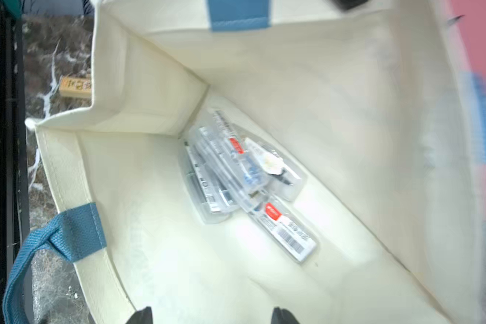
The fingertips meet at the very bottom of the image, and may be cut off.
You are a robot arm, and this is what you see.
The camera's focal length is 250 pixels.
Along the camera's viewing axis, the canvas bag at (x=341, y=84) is eight inches out.
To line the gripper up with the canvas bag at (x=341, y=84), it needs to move four inches to the right.
